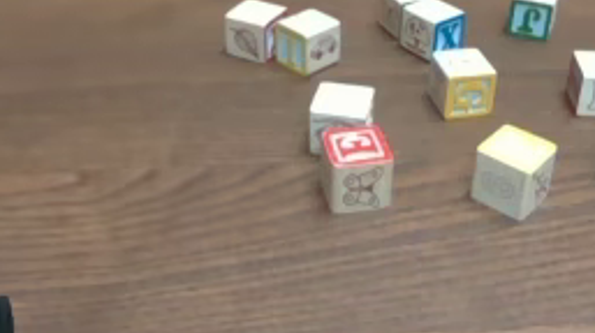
After trading the spots of the pale yellow cube seen at (515, 172) and the white cube seen at (341, 114), which way would the pale yellow cube seen at (515, 172) have moved in the picture, right or left? -> Left.
If the image were mirrored left-to-right, which side would the white cube seen at (341, 114) be on relative to the pale yellow cube seen at (515, 172), left or right? -> Right.
